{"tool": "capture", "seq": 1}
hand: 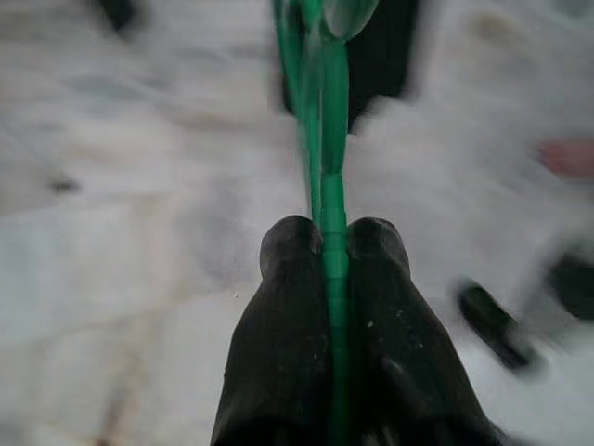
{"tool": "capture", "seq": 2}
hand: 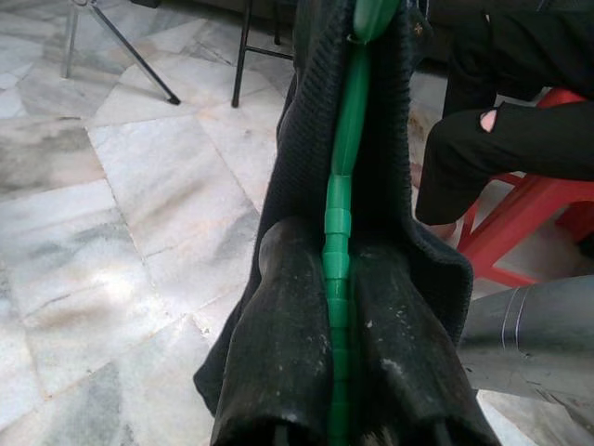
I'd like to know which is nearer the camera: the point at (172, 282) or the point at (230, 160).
point at (172, 282)
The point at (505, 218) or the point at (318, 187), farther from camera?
point at (505, 218)
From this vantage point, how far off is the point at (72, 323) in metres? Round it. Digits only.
0.81
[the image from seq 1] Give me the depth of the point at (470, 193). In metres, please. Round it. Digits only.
0.80
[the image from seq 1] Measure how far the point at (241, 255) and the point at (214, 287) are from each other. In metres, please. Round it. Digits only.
0.08
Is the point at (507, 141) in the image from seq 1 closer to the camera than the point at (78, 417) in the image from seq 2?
no
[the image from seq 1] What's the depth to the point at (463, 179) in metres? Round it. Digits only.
0.81
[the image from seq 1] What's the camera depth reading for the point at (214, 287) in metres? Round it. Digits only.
0.75
